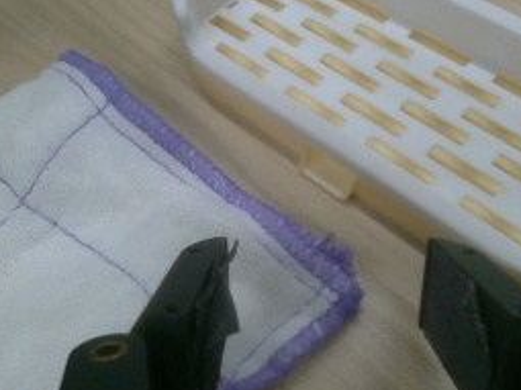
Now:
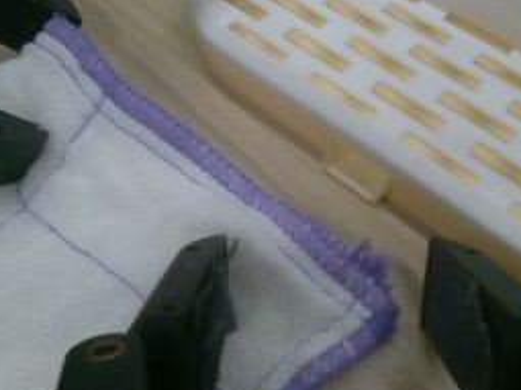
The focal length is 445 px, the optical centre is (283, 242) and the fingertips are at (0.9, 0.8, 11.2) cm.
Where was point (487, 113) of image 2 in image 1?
[444, 119]
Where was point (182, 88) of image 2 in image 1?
[176, 101]
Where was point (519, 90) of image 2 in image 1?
[474, 98]
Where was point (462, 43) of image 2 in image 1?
[424, 58]
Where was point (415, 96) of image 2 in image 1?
[380, 106]
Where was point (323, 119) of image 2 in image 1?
[298, 127]
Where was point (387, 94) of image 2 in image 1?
[355, 105]
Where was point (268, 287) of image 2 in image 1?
[248, 275]
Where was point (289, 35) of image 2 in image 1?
[269, 54]
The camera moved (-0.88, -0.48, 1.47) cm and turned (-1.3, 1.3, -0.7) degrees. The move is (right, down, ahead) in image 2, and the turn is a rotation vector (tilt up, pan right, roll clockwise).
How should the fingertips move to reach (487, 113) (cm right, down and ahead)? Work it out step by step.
Match in image 1: (444, 119)
Lens distortion: small
With the camera's turn undone = (444, 119) rotated by (1.3, -1.3, 0.7) degrees = (435, 111)
Parallax in x = 435 - 487 = -52 px
Pixels from centre = 435 - 283 = 152 px
Depth = (focal length · move right - pixels from centre · move ahead) / parallax = (445 · (-0.88) - 152 · 1.47) / (-52) = (-391.6 - 223.44) / (-52) = -615.04 / (-52) = 11.8 cm
Right of the camera = (x - centre x) · depth / focal length = (487 - 283) · 11.8 / 445 = 5.4 cm
Down from the camera = (y - centre y) · depth / focal length = (113 - 242) · 11.8 / 445 = -3.4 cm
Offset = (right, down, depth) - fingertips = (5.4, -3.4, 11.8) - (0.9, 0.8, 11.2) = (4.5, -4.2, 0.6) cm
Would the fingertips close on that exact spot? no
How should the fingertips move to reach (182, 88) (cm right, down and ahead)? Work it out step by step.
Match in image 1: (176, 101)
Lens distortion: small
With the camera's turn undone = (176, 101) rotated by (1.3, -1.3, 0.7) degrees = (166, 88)
Parallax in x = 166 - 182 = -16 px
Pixels from centre = 166 - 283 = -117 px
Depth = (focal length · move right - pixels from centre · move ahead) / parallax = (445 · (-0.88) - (-117) · 1.47) / (-16) = (-391.6 - (-171.99)) / (-16) = -219.61 / (-16) = 13.7 cm
Right of the camera = (x - centre x) · depth / focal length = (182 - 283) · 13.7 / 445 = -3.1 cm
Down from the camera = (y - centre y) · depth / focal length = (88 - 242) · 13.7 / 445 = -4.7 cm
Offset = (right, down, depth) - fingertips = (-3.1, -4.7, 13.7) - (0.9, 0.8, 11.2) = (-4.0, -5.5, 2.5) cm
Would the fingertips close on that exact spot? no
